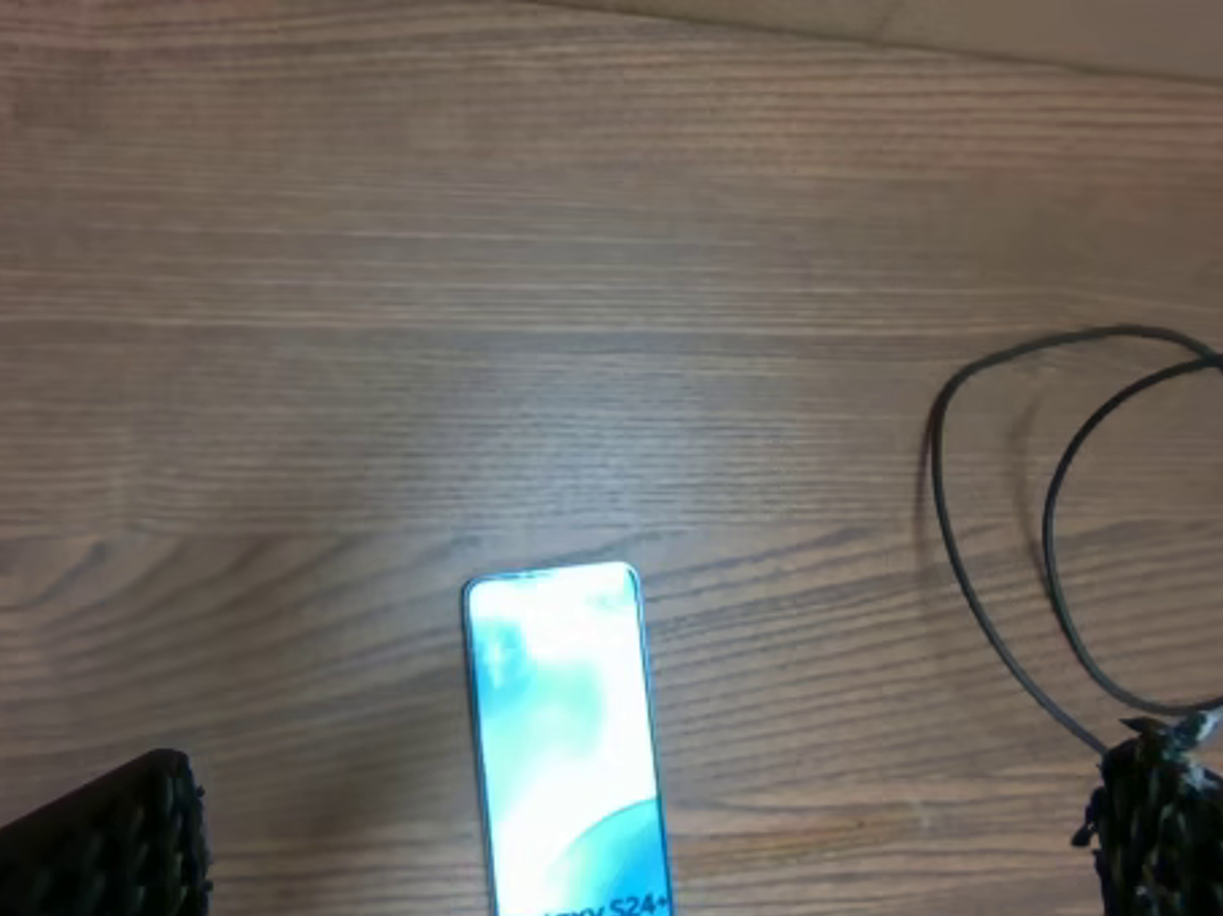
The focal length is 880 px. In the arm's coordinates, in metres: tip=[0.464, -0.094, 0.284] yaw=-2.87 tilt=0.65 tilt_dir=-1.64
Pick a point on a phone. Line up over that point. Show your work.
Phone: pixel (560, 687)
Spot straight below the gripper: (453, 667)
Gap right in the image ≈ 0.044 m
Gap up in the image ≈ -0.008 m
Image right, in the arm's axes = (cos(yaw), sin(yaw)) = (cos(-2.87), sin(-2.87)) = (-0.963, -0.268)
Image up, in the arm's axes = (-sin(yaw), cos(yaw)) = (0.268, -0.963)
Move = gap right × image right + gap up × image up = 0.044 × (-0.963, -0.268) + (-0.008) × (0.268, -0.963) = (-0.045, -0.004) m
Goal = tip + move = (0.464, -0.094) + (-0.045, -0.004) = (0.419, -0.098) m
Length of the move = √((-0.045)² + (-0.004)²) = 0.045 m
Lined up before moving (within 0.02 m)? 0.045 ≥ 0.02, so no
